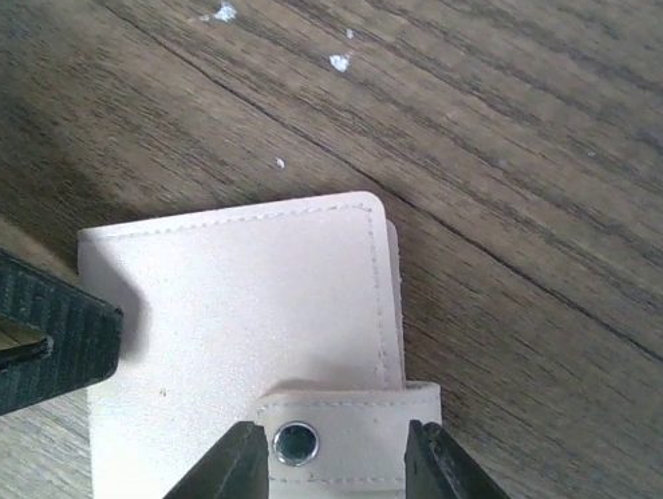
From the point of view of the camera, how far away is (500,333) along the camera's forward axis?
0.13 meters

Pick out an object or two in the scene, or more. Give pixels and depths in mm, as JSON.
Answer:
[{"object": "snap strap", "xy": [348, 443], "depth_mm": 109}, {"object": "metal stud", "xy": [293, 443], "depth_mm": 109}]

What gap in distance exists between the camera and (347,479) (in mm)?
109

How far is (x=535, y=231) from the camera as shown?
0.13 meters

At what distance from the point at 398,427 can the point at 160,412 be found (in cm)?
5.5

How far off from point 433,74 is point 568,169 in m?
0.04

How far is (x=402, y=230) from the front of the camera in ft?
0.44

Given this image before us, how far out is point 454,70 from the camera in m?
0.14

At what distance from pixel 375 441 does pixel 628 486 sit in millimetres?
72

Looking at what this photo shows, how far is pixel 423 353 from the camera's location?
0.435ft

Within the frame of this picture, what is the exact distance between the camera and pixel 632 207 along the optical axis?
13.3cm

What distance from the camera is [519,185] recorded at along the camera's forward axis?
134mm

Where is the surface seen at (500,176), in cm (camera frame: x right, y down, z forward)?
(4.3, -1.9, 13.5)

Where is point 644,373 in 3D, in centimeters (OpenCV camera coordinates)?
(8.0, 3.1, 13.1)

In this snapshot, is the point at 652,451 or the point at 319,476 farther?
the point at 652,451

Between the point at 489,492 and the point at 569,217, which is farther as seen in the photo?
the point at 569,217

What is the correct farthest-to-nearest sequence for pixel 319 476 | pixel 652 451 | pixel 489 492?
pixel 652 451, pixel 319 476, pixel 489 492

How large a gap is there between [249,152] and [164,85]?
0.03 m
